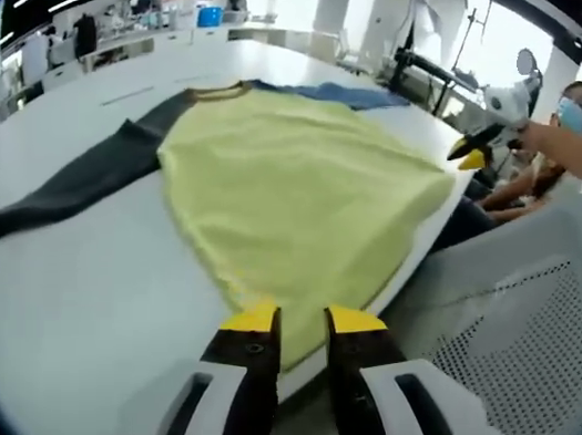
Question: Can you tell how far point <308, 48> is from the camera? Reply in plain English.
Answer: Point <308, 48> sits 2.557m from the camera.

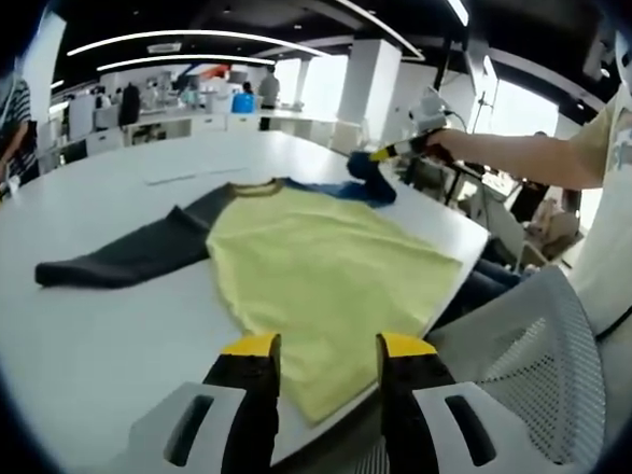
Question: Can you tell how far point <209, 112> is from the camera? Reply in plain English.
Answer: Point <209, 112> sits 2.061m from the camera.

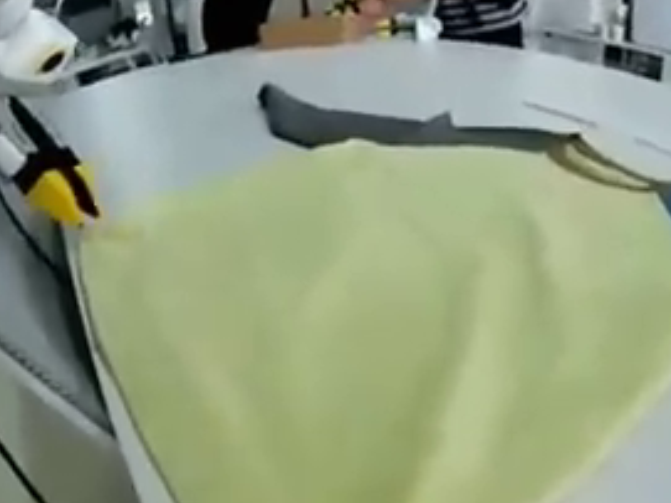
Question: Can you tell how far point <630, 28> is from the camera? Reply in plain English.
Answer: Point <630, 28> sits 2.173m from the camera.

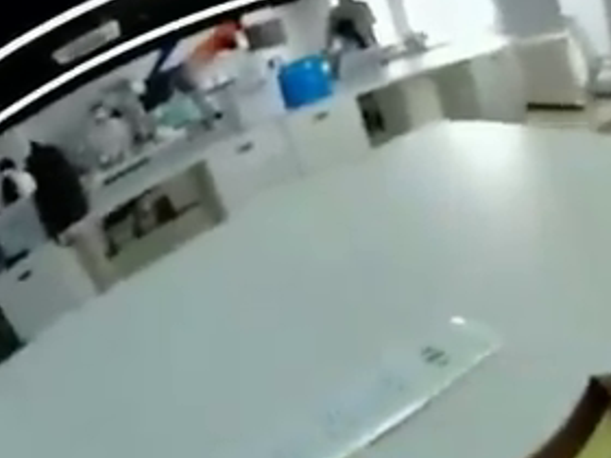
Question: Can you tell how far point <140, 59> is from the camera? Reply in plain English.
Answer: Point <140, 59> sits 5.579m from the camera.

